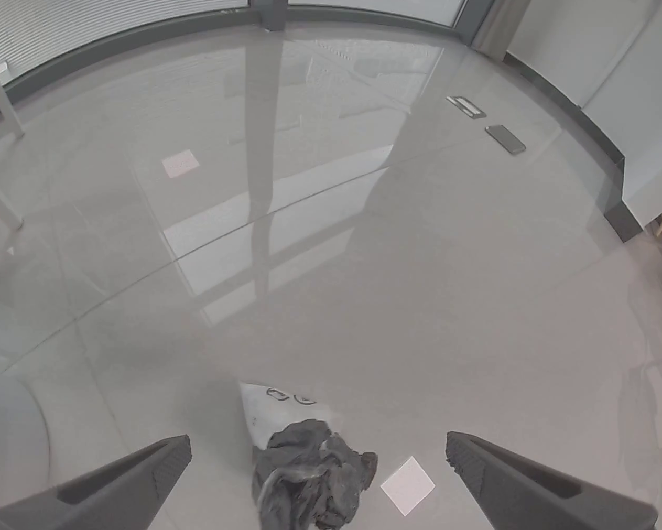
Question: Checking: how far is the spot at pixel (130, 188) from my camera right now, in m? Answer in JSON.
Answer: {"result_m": 0.379}

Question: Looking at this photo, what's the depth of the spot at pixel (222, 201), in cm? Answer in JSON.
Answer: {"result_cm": 39.6}

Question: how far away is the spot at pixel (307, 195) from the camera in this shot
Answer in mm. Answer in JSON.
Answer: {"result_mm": 434}

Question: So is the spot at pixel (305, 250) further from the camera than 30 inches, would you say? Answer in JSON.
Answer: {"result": false}

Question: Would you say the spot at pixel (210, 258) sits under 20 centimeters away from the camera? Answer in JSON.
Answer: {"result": false}

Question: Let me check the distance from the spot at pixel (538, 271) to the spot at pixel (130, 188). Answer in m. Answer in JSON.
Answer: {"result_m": 0.761}

